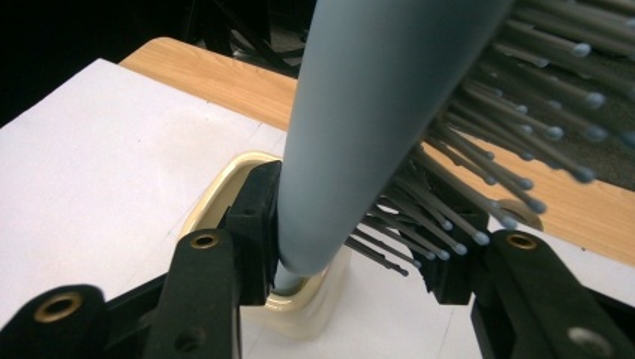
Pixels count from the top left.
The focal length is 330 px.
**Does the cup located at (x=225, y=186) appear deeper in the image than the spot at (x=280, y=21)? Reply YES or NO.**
NO.

